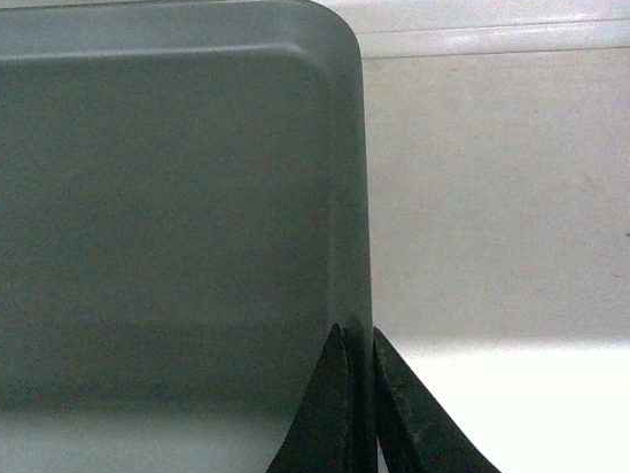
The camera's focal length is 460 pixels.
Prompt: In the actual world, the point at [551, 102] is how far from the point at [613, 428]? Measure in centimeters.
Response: Approximately 20.2cm.

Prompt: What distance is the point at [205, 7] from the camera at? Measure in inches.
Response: I'd say 6.6in.

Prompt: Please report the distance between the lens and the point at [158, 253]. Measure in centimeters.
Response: Around 12.3cm.

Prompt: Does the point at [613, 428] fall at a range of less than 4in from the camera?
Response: no

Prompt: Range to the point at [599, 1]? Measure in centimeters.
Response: About 30.5cm.

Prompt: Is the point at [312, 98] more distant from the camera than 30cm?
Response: no

